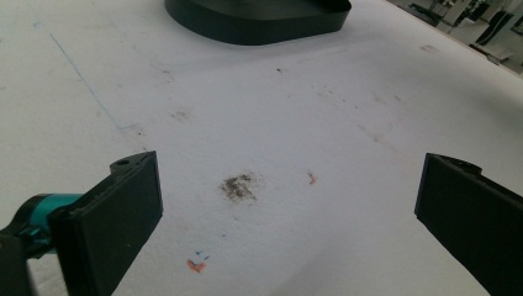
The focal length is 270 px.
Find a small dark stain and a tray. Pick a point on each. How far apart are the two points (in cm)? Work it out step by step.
Small dark stain: at (237, 186), depth: about 17.3 cm
Tray: at (237, 21), depth: about 27.5 cm
Difference across the image: about 15.6 cm
Depth difference = 27.5 - 17.3 = 10.2 cm
Straight-line distance = sqrt(difference across the image^2 + depth difference^2) = sqrt(15.6^2 + 10.2^2) = 18.6 cm
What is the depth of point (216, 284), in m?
0.132
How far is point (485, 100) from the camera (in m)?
0.391
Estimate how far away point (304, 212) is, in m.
0.174
